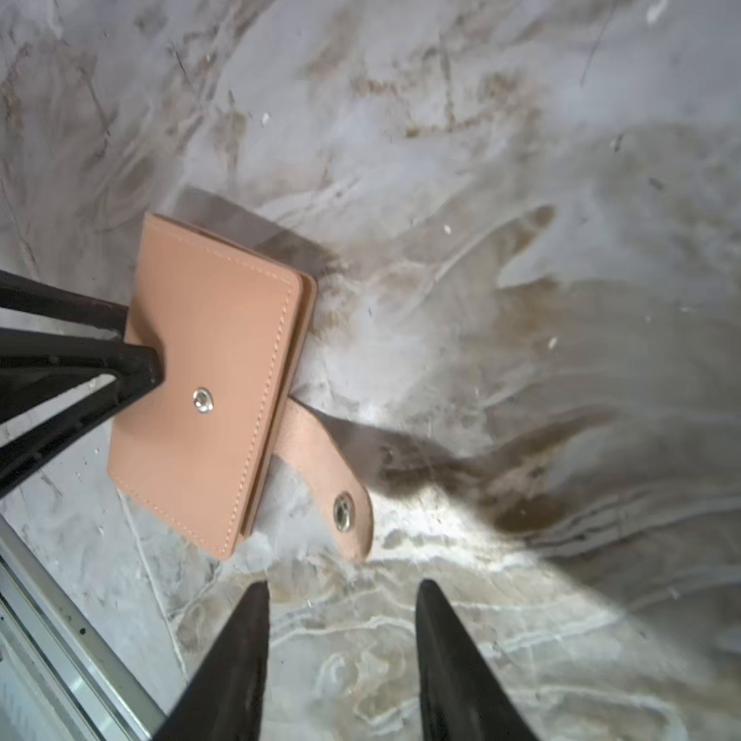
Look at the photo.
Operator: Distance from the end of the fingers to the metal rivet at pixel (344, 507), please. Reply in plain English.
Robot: The gap between the jaw tips and the metal rivet at pixel (344, 507) is about 35 mm.
